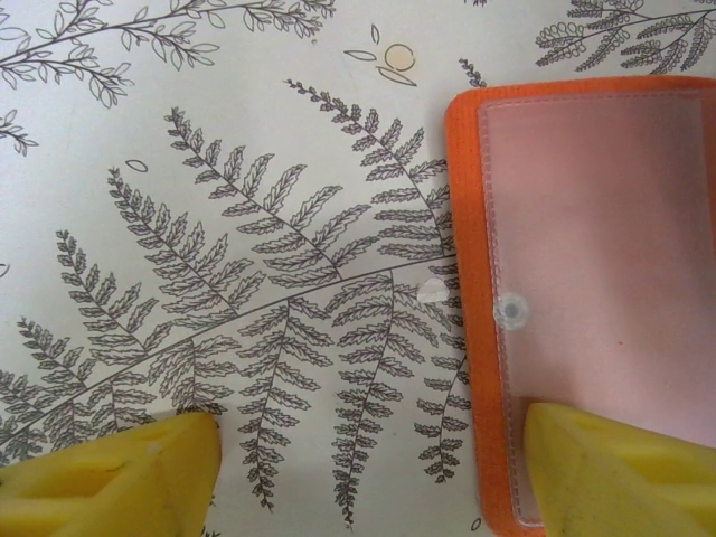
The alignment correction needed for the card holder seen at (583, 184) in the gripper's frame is 4.9 centimetres right and 4.6 centimetres up.
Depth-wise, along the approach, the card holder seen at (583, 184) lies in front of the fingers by 3.0 centimetres.
